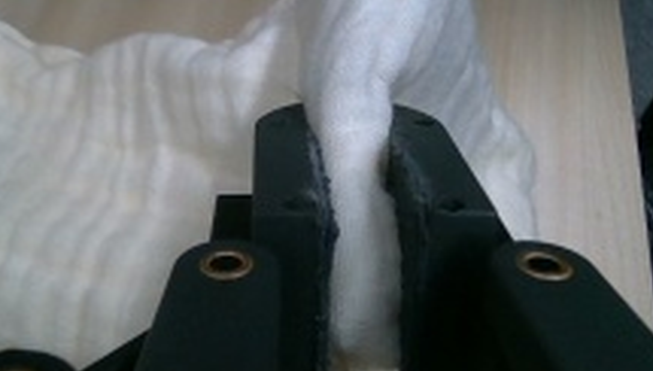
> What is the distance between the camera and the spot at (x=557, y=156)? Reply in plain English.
Maybe 24.5 cm.
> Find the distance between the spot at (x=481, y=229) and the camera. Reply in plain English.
Approximately 7.9 cm.
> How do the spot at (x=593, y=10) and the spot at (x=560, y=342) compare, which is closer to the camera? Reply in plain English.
The nearer one is the spot at (x=560, y=342).
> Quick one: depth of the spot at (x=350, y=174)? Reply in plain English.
It's 9.7 cm away.
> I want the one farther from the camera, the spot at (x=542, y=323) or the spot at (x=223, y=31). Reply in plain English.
My answer is the spot at (x=223, y=31).
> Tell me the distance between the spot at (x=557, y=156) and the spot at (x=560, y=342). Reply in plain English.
It comes to 19.5 cm.
